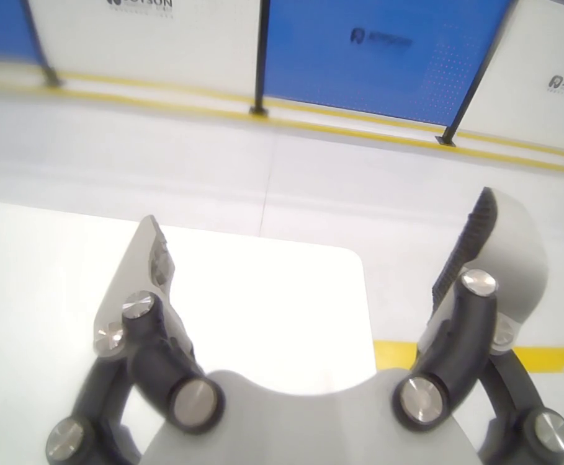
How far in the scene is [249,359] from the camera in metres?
0.374

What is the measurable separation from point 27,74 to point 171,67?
1007 millimetres

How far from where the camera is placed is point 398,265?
132.1 cm

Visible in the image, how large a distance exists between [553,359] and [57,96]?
2.970 metres

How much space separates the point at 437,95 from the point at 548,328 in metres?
1.582

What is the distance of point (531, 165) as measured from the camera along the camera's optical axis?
6.385ft

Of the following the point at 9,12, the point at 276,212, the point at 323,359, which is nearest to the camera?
the point at 323,359

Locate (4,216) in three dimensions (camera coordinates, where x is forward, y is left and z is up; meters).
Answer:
(0.483, 0.424, 0.024)

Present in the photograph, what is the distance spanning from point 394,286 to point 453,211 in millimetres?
678

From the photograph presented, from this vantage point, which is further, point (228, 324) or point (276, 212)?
point (276, 212)

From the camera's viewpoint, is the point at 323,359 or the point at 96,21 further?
the point at 96,21

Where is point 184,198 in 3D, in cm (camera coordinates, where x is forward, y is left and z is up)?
(147.1, 46.0, 16.7)

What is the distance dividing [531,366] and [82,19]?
2854 mm

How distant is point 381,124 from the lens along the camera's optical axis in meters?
2.062

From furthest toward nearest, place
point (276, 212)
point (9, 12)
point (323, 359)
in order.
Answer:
point (9, 12) > point (276, 212) > point (323, 359)

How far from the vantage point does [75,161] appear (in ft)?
5.140

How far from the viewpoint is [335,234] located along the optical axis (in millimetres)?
1413

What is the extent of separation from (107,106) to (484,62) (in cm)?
246.6

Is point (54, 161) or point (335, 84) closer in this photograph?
point (54, 161)

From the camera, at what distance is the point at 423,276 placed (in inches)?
50.92

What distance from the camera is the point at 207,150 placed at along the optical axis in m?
1.706

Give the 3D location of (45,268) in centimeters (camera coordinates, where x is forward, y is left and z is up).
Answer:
(43.2, 31.6, -4.8)

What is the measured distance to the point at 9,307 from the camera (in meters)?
0.393
